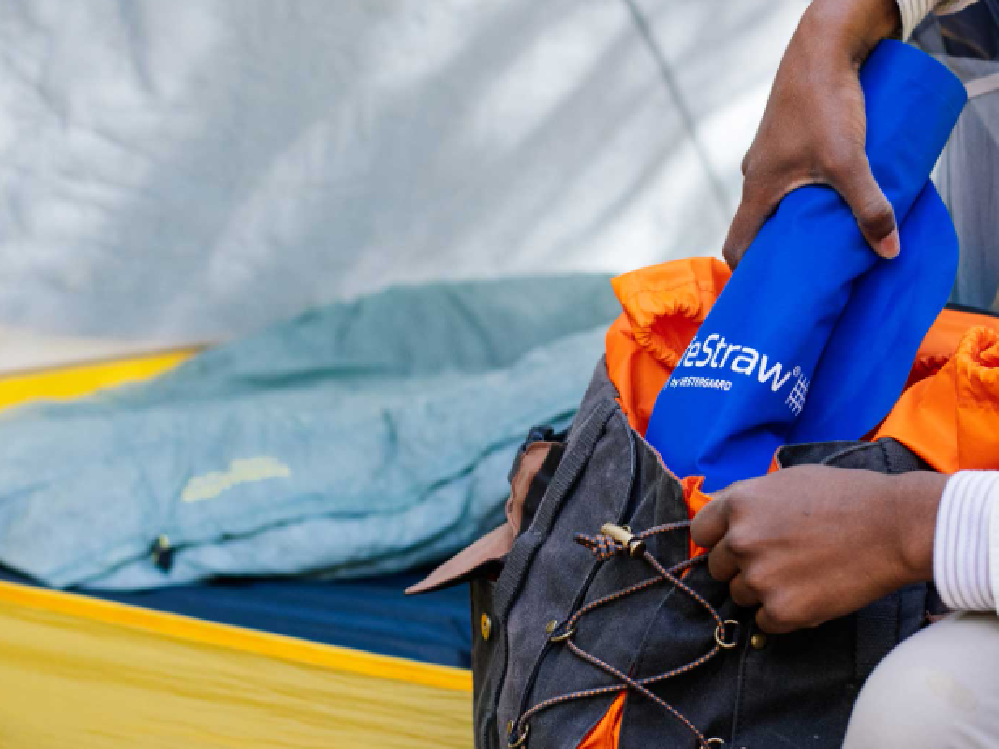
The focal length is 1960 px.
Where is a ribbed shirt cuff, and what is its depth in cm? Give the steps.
Pixel: (965, 542)
Edge pixels: (962, 610), (969, 473)
Size in the image = √((969 − 962)² + (610 − 473)²) = 137 px
Physical size ≈ 8.0 cm
Depth = focal length × physical size / size in the image = 1960 × 8.0 / 137 = 114.5 cm
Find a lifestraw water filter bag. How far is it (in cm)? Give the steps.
Pixel: (821, 300)
Edge pixels: (708, 487), (957, 80)
Size in the image = √((957 − 708)² + (487 − 80)²) = 477 px
Physical size ≈ 31.9 cm
Depth = focal length × physical size / size in the image = 1960 × 31.9 / 477 = 131.1 cm
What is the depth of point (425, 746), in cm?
167.9
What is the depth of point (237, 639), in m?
1.74
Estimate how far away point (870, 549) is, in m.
1.15
